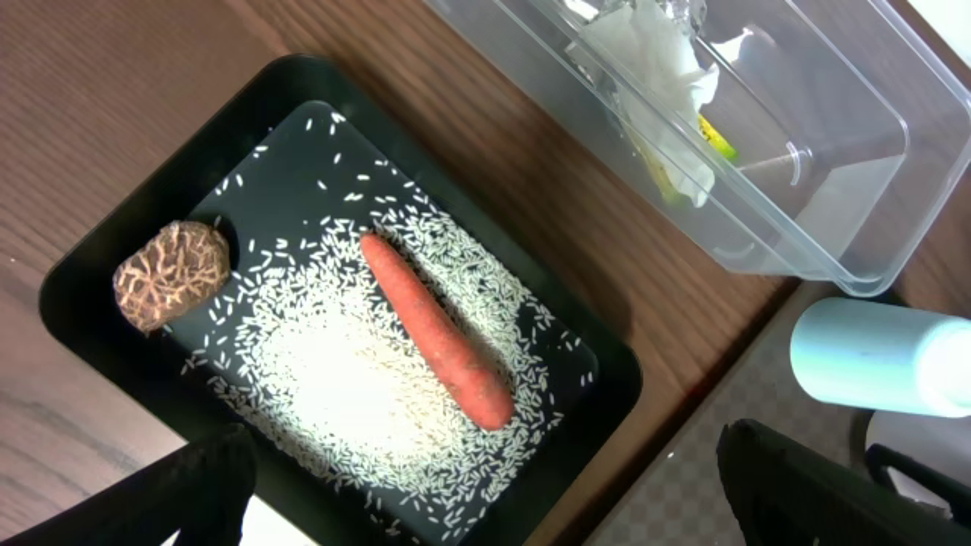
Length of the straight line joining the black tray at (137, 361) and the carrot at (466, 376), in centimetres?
Around 17.9 cm
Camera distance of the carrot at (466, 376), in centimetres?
Around 27.7 cm
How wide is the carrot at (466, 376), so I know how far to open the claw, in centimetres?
Around 2.4 cm
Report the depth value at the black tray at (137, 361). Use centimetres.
Around 26.5 cm
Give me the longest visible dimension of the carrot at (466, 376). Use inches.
Around 5.4 in
